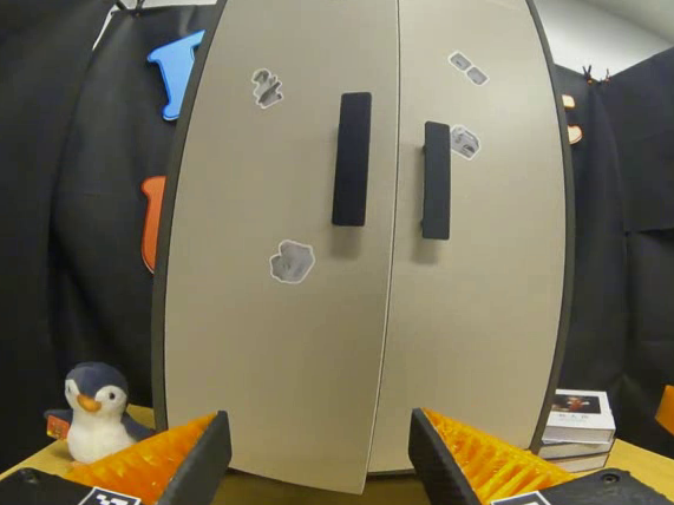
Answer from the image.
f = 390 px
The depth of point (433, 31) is 390 mm.
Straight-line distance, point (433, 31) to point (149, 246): 821 mm.
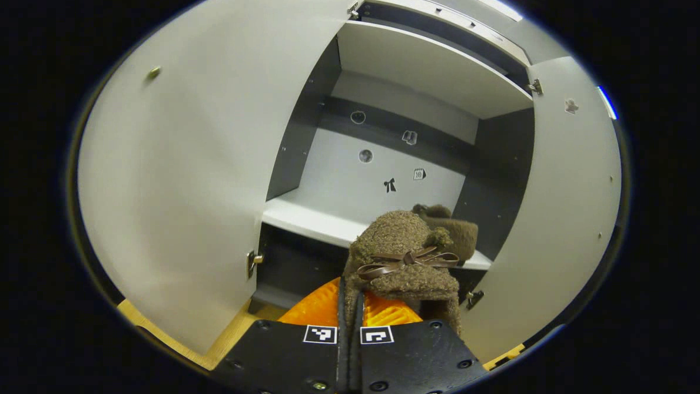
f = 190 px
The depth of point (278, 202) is 375 mm.
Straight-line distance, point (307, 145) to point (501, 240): 552 mm.
